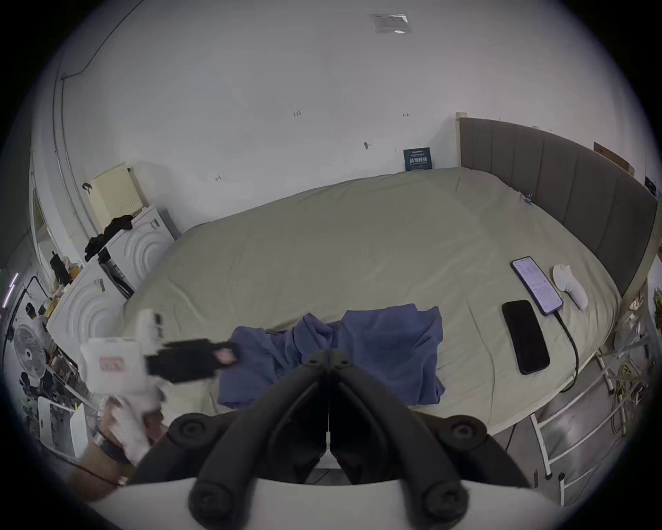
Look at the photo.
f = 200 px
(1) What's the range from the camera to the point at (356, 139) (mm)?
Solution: 969
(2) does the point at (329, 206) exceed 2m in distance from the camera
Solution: nope
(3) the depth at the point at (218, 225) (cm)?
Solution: 105.7
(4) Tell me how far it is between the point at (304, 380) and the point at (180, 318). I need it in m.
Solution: 0.624
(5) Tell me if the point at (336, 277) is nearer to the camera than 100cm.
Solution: yep
